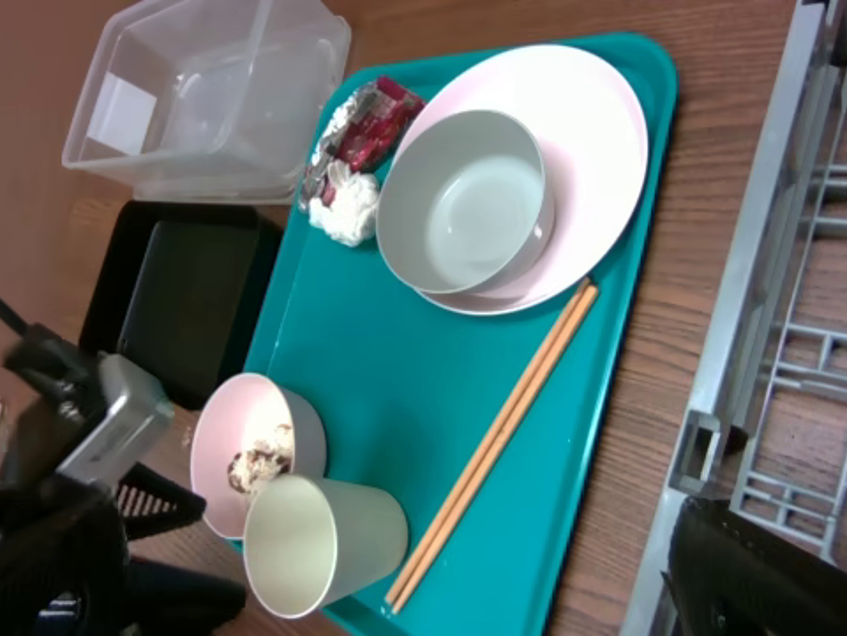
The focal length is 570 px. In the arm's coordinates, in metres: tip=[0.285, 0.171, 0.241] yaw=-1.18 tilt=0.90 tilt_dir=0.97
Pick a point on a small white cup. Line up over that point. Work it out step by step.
Small white cup: at (313, 545)
Where the gripper would land: (676, 500)
Gap right in the picture ≈ -0.195 m
Gap up in the picture ≈ -0.028 m
Picture right, in the arm's axes = (cos(yaw), sin(yaw)) = (cos(-1.18), sin(-1.18)) = (0.381, -0.925)
Picture up, in the arm's axes = (-sin(yaw), cos(yaw)) = (0.925, 0.381)
Move = gap right × picture right + gap up × picture up = -0.195 × (0.381, -0.925) + (-0.028) × (0.925, 0.381) = (-0.100, 0.170) m
Goal = tip + move = (0.285, 0.171) + (-0.100, 0.170) = (0.185, 0.341) m
Length of the move = √((-0.100)² + 0.170²) = 0.197 m
Lined up before moving (within 0.02 m)? 0.197 ≥ 0.02, so no
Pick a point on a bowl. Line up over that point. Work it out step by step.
Bowl: at (464, 212)
Where the gripper would land: (676, 500)
Gap right in the picture ≈ -0.113 m
Gap up in the picture ≈ 0.190 m
Picture right, in the arm's axes = (cos(yaw), sin(yaw)) = (cos(-1.18), sin(-1.18)) = (0.381, -0.925)
Picture up, in the arm's axes = (-sin(yaw), cos(yaw)) = (0.925, 0.381)
Move = gap right × picture right + gap up × picture up = -0.113 × (0.381, -0.925) + 0.190 × (0.925, 0.381) = (0.133, 0.177) m
Goal = tip + move = (0.285, 0.171) + (0.133, 0.177) = (0.418, 0.348) m
Length of the move = √(0.133² + 0.177²) = 0.221 m
Lined up before moving (within 0.02 m)? 0.221 ≥ 0.02, so no
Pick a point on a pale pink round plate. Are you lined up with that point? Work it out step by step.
Pale pink round plate: at (551, 85)
Where the gripper would land: (676, 500)
Gap right in the picture ≈ -0.041 m
Gap up in the picture ≈ 0.258 m
Picture right, in the arm's axes = (cos(yaw), sin(yaw)) = (cos(-1.18), sin(-1.18)) = (0.381, -0.925)
Picture up, in the arm's axes = (-sin(yaw), cos(yaw)) = (0.925, 0.381)
Move = gap right × picture right + gap up × picture up = -0.041 × (0.381, -0.925) + 0.258 × (0.925, 0.381) = (0.223, 0.136) m
Goal = tip + move = (0.285, 0.171) + (0.223, 0.136) = (0.508, 0.307) m
Length of the move = √(0.223² + 0.136²) = 0.261 m
Lined up (within 0.02 m)? 0.261 ≥ 0.02, so no
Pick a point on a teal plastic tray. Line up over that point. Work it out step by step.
Teal plastic tray: at (403, 368)
Where the gripper would land: (676, 500)
Gap right in the picture ≈ -0.171 m
Gap up in the picture ≈ 0.088 m
Picture right, in the arm's axes = (cos(yaw), sin(yaw)) = (cos(-1.18), sin(-1.18)) = (0.381, -0.925)
Picture up, in the arm's axes = (-sin(yaw), cos(yaw)) = (0.925, 0.381)
Move = gap right × picture right + gap up × picture up = -0.171 × (0.381, -0.925) + 0.088 × (0.925, 0.381) = (0.016, 0.192) m
Goal = tip + move = (0.285, 0.171) + (0.016, 0.192) = (0.301, 0.363) m
Length of the move = √(0.016² + 0.192²) = 0.193 m
Lined up before moving (within 0.02 m)? 0.193 ≥ 0.02, so no
